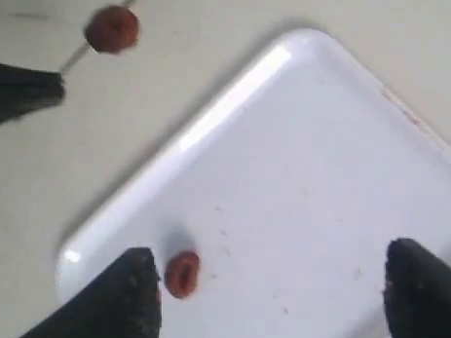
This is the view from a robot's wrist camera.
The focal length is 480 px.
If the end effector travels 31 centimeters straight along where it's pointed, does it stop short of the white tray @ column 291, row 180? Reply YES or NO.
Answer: NO.
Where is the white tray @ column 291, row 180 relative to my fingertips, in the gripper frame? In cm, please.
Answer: 1.9 centimeters to the right, 5.5 centimeters down, 17.7 centimeters forward.
